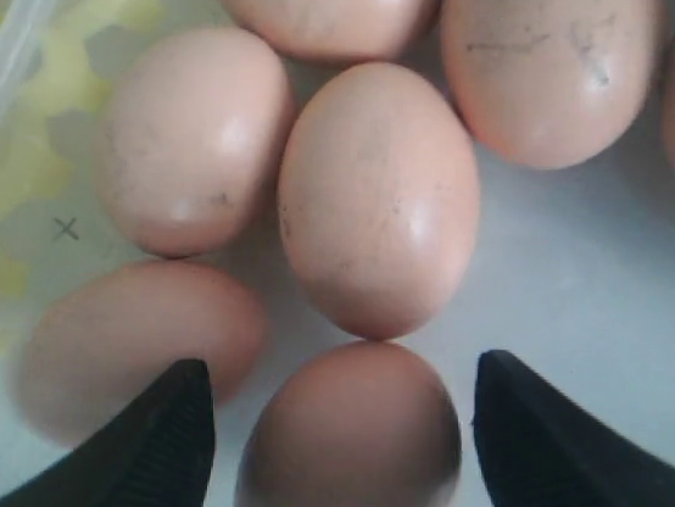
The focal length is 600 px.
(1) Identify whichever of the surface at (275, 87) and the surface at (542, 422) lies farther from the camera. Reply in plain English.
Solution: The farther one is the surface at (275, 87).
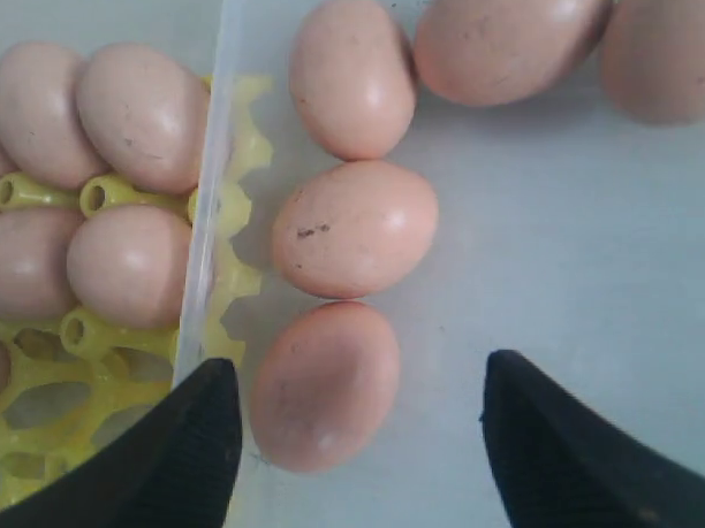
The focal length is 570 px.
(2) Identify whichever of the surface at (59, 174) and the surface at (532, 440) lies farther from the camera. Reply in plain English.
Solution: The farther one is the surface at (59, 174).
